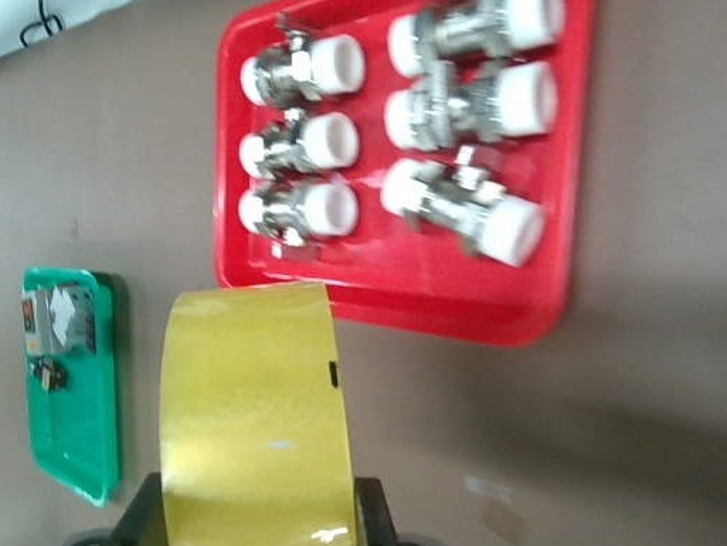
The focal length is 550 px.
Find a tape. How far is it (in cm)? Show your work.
Position in the image: (258, 481)
Opposite edges: (162, 461), (347, 443)
Span in pixels = sqrt((347 - 162)^2 + (461 - 443)^2) = 186 px
True span ≈ 4.7 cm
Distance from the camera = focal length * true span / span in pixels = 550 * 4.7 / 186 = 13.9 cm
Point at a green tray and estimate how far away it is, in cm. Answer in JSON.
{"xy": [71, 417], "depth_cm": 85.3}
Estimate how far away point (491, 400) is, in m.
0.39
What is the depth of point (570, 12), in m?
0.31
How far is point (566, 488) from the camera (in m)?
0.36
